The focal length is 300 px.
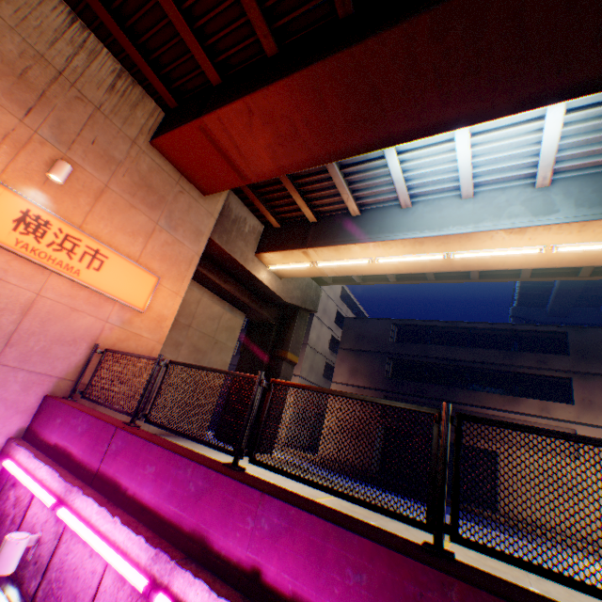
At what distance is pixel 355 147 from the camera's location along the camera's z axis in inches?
271

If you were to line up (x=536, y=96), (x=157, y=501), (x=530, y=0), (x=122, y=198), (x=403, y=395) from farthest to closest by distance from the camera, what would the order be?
(x=403, y=395), (x=122, y=198), (x=536, y=96), (x=530, y=0), (x=157, y=501)

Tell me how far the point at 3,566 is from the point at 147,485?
7.58ft

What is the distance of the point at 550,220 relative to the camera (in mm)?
7562

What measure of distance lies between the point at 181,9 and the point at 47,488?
31.6 feet

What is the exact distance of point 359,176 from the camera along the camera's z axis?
9.49 metres

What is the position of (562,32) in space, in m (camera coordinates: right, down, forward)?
(3.77, -3.88, 4.34)

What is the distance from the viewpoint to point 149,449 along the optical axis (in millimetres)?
4324

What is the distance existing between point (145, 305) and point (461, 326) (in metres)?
22.0

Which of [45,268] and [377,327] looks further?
[377,327]

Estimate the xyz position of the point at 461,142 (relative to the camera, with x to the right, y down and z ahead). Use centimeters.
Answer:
(397, -392, 745)

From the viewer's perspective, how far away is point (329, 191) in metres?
10.4

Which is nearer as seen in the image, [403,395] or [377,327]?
[403,395]

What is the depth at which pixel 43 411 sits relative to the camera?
20.3 feet

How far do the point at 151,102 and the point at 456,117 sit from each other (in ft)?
25.8

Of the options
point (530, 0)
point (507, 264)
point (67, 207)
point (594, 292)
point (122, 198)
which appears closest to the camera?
point (530, 0)

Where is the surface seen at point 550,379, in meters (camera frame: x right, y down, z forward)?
(16.27, 5.12, 19.61)

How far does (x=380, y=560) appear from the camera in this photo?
99.3 inches

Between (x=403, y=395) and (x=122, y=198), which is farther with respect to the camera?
(x=403, y=395)

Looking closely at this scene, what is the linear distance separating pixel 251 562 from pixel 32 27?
10.2 m

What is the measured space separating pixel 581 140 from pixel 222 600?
10.6m

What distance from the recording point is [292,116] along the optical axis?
6.56 meters

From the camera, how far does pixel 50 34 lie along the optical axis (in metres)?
6.45
